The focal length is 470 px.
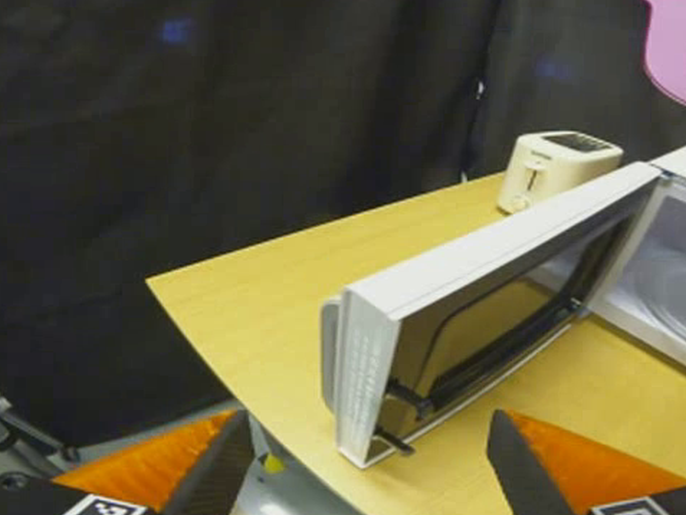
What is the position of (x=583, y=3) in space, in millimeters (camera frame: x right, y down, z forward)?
(421, -522, 623)

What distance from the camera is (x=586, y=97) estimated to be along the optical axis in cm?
71.2

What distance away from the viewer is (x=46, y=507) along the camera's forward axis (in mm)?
65

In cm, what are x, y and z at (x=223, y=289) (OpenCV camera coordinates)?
(-13.8, 4.2, 51.5)

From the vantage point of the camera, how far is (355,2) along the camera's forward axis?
625 millimetres

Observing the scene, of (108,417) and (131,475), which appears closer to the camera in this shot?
(131,475)

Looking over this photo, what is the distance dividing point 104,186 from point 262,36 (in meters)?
0.34

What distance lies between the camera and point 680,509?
2.38 inches

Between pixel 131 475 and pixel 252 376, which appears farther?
pixel 252 376

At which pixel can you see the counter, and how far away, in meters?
(261,292), 0.514 meters

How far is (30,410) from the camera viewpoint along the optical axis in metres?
0.74

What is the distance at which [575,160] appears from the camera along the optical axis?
0.59m

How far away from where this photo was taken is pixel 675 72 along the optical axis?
548 mm

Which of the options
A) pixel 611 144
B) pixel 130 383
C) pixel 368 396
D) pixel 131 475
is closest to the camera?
pixel 131 475

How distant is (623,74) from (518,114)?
0.805 ft

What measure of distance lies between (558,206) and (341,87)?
0.56 meters

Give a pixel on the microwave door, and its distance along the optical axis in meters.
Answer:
(462, 307), 0.216 meters

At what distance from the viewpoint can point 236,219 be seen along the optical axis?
30.40 inches

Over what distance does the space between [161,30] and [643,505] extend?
0.67 meters
